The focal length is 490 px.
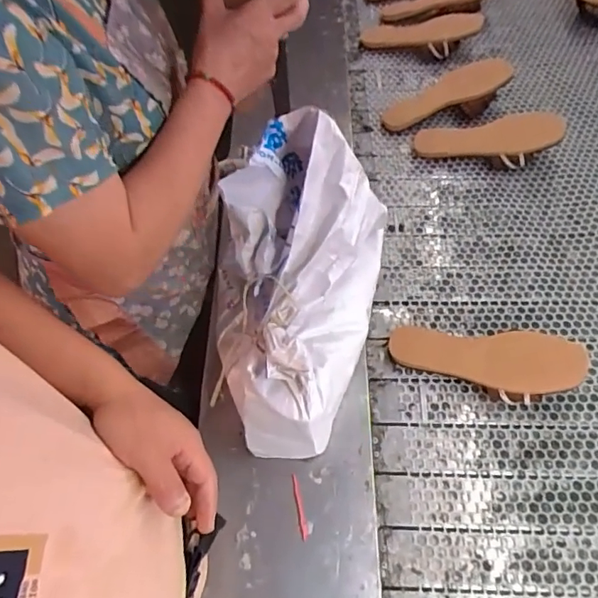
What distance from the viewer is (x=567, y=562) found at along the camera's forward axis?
23.08 inches

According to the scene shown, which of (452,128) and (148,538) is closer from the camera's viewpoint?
(148,538)

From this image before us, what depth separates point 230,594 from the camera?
0.58m

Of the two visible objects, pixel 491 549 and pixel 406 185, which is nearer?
pixel 491 549

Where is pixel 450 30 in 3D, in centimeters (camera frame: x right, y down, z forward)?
(33.5, -59.4, 107.2)

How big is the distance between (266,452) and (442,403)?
260 millimetres

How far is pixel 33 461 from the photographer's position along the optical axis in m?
0.29

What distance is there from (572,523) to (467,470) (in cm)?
13.5

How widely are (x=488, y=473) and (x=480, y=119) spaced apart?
0.69 m

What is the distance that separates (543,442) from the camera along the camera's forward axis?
661 mm

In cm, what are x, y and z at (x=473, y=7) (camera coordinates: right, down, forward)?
(39.6, -66.1, 110.1)

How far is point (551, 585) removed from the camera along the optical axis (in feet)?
1.89

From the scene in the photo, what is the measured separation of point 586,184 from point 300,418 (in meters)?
0.69

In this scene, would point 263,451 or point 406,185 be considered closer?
point 263,451

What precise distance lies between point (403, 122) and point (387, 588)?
0.81 metres

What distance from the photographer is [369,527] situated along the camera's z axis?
0.60 metres

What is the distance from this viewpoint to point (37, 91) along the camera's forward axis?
0.35 metres

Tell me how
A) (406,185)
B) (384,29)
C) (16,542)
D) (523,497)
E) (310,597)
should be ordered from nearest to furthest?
(16,542), (310,597), (523,497), (406,185), (384,29)

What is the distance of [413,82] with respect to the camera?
107.9 centimetres

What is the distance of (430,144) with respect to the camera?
945mm

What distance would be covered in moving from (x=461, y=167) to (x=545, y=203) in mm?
162

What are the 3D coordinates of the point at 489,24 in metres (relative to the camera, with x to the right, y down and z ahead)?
(0.437, -0.629, 1.112)

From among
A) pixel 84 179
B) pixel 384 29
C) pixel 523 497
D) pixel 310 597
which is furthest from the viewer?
pixel 384 29
